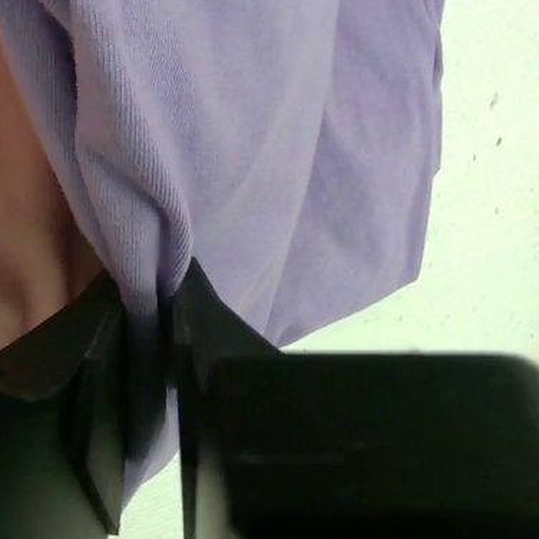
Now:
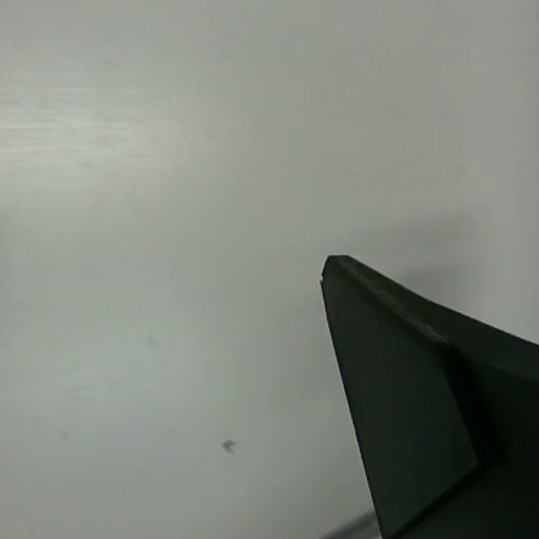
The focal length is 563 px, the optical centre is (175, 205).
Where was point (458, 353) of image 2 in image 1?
on the gripper
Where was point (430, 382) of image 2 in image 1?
on the gripper
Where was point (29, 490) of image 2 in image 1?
out of view
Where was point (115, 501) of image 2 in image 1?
out of view
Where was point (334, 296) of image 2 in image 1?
on the gripper
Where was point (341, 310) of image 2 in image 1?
on the gripper
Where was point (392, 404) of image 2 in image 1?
on the gripper
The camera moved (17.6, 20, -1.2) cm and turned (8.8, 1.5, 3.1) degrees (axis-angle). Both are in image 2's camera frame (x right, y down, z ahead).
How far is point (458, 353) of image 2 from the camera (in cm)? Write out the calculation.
In image 1: it moves with the camera, so can't triangulate
Depth by eye ≈ 8.0 cm
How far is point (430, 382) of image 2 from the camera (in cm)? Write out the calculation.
In image 1: it moves with the camera, so can't triangulate
Depth by eye ≈ 8.7 cm
